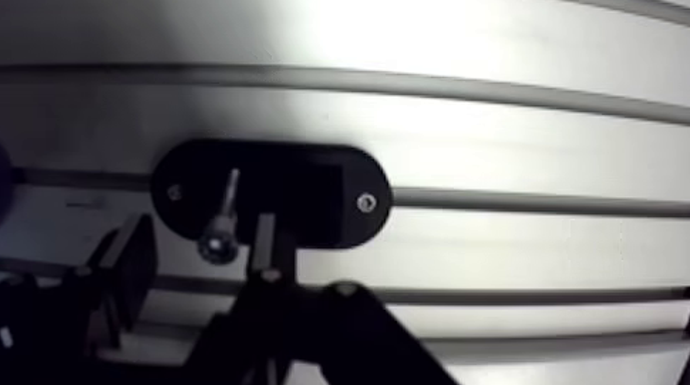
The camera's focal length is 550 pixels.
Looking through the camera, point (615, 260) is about 26.0 centimetres away.
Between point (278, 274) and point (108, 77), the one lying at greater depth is point (108, 77).
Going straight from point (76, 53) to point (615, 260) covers 28.2 centimetres.
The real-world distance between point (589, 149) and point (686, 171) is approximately 6.5 centimetres.
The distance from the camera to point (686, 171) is 24.7 centimetres.
